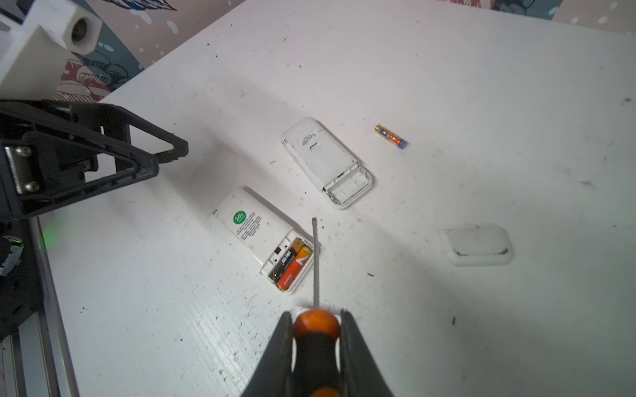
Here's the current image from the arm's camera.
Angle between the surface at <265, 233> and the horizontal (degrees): 1 deg
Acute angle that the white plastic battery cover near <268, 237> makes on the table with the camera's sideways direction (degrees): 43 deg
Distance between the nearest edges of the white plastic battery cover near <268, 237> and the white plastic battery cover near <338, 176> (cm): 5 cm
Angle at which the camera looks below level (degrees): 60 deg
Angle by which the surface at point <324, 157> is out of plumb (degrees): 89 deg
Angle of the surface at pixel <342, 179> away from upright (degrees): 56 deg
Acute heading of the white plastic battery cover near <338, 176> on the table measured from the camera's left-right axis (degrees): 54 deg
